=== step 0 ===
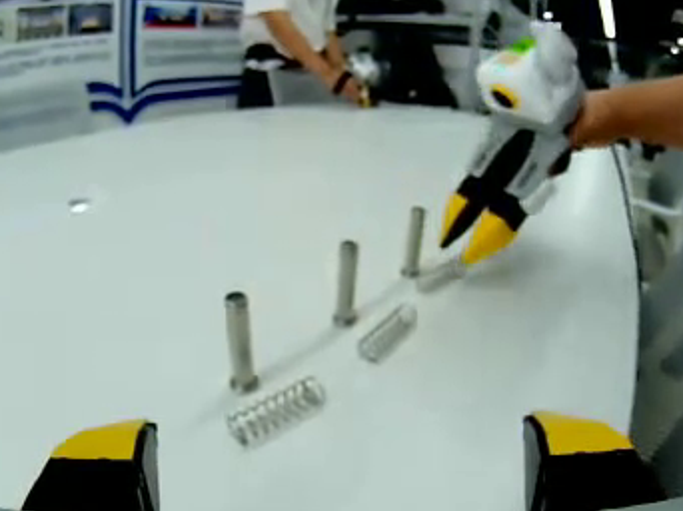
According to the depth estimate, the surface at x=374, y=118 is 126.6 cm from the camera.
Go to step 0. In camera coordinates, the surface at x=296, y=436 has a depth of 20.0 cm.
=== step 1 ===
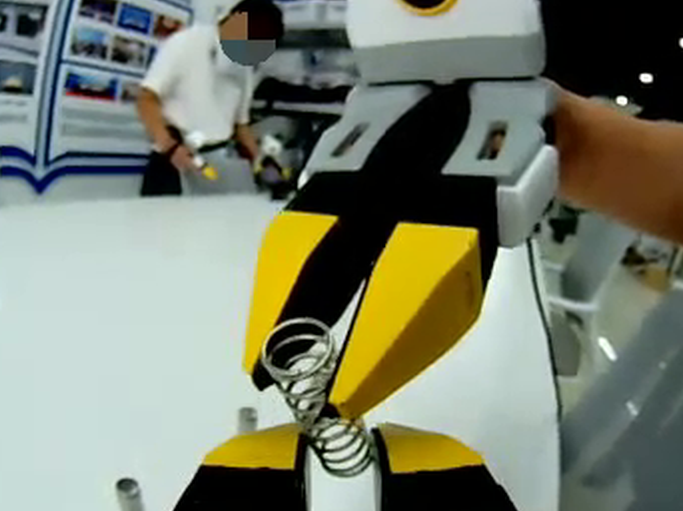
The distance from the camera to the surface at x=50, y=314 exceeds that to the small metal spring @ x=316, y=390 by 30.4 cm.
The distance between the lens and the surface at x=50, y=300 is 42.5 cm.
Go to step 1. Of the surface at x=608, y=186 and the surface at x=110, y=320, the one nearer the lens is the surface at x=608, y=186.
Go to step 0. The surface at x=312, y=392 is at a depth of 22.4 cm.
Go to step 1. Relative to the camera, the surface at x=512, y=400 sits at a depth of 38.7 cm.
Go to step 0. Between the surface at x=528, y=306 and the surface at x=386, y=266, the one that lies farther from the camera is the surface at x=386, y=266.
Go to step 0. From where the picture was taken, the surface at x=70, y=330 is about 25.0 cm away.
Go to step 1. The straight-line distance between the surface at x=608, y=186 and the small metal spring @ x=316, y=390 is 22.1 cm.
